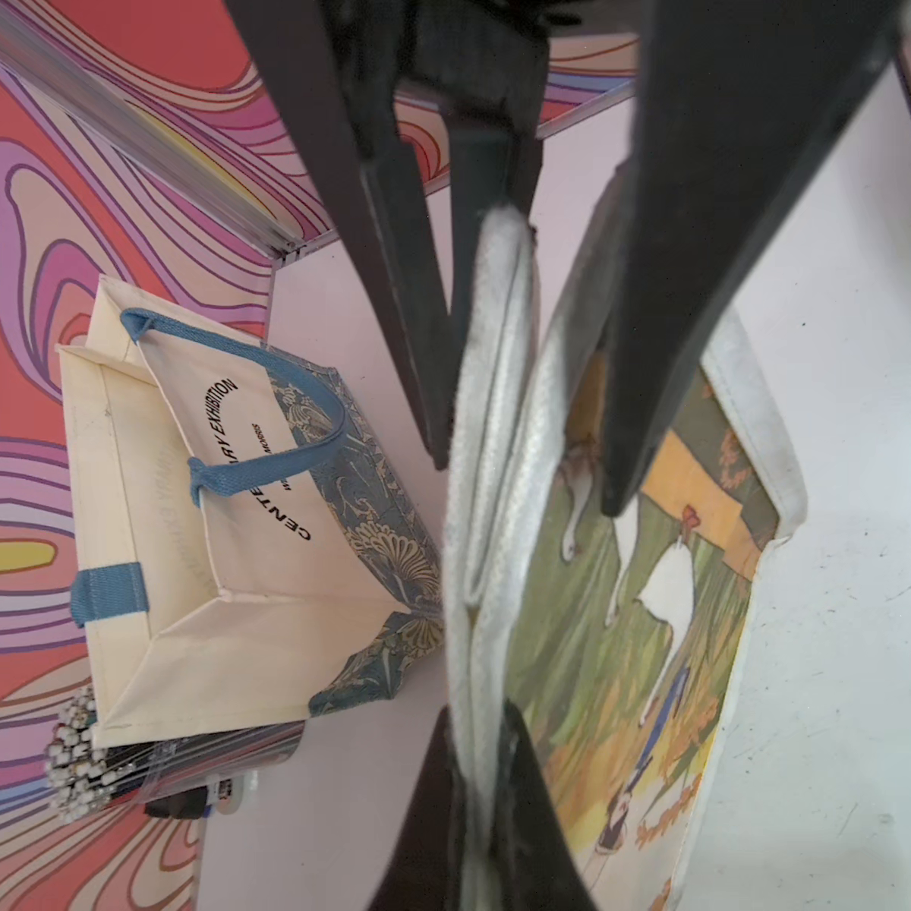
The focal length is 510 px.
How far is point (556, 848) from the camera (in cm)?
6.3
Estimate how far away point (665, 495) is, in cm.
14.1
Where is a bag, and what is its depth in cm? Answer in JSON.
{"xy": [256, 590], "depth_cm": 26.7}
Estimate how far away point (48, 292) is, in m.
0.528
